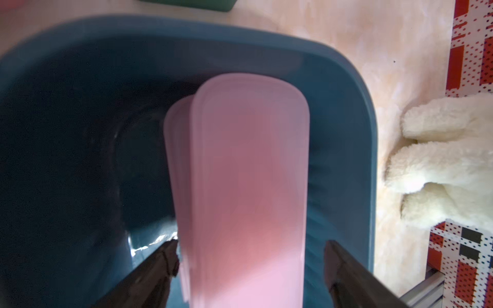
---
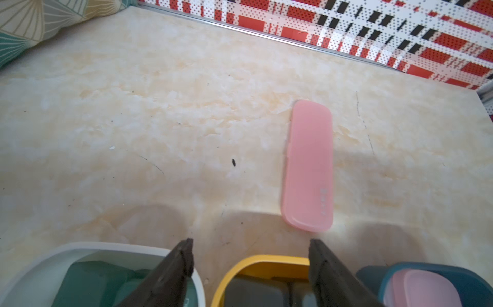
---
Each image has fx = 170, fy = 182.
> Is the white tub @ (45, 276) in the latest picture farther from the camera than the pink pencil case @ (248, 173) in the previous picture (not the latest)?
yes
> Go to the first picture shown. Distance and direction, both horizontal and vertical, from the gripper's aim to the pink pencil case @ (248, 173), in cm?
left by 0.1 and up by 3.3
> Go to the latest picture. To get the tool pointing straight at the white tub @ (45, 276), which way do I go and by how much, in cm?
left by 17.9 and down by 7.3
